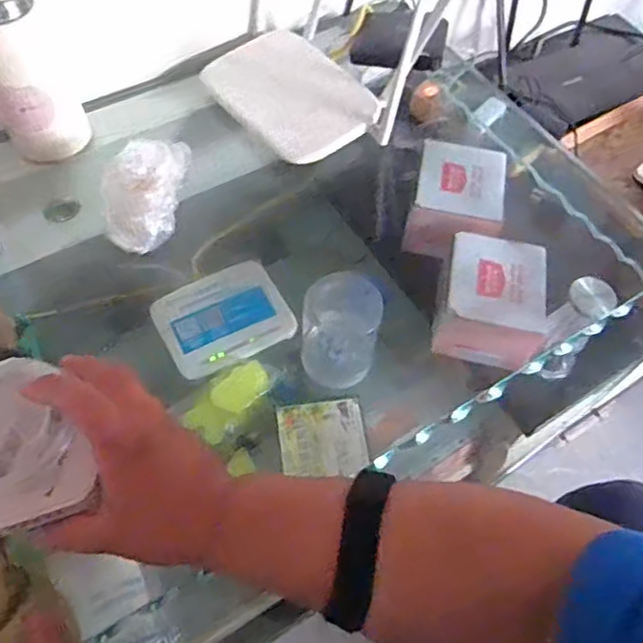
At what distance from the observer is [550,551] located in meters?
0.31

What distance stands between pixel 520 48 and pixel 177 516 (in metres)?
1.06

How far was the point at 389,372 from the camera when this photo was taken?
0.75 metres

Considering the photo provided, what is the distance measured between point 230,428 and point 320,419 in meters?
0.10

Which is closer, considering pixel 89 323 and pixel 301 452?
pixel 301 452

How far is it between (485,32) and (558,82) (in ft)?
0.49

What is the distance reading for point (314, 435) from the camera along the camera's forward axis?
0.64 meters

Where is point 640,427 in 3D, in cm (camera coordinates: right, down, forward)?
(59.1, 19.7, 111.6)

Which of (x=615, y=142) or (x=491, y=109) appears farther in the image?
(x=615, y=142)

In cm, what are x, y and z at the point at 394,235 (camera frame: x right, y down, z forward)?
(9.9, -11.7, 81.6)

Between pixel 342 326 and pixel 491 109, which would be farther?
pixel 491 109

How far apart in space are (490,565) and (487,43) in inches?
36.46

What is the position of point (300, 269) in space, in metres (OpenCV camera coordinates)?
(-0.029, -0.073, 0.841)

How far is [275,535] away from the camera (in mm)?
364

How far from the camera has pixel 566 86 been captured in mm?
1009

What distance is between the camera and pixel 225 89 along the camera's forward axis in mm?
687

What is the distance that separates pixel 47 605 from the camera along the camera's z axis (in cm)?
41.3

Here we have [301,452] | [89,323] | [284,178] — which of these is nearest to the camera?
[301,452]

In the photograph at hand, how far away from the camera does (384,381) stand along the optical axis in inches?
29.72

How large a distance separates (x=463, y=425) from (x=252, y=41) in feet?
1.76

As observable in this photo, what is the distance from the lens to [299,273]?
84.1cm

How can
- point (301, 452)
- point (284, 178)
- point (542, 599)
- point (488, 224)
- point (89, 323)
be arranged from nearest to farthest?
point (542, 599)
point (301, 452)
point (488, 224)
point (284, 178)
point (89, 323)

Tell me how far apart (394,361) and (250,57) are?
1.328ft
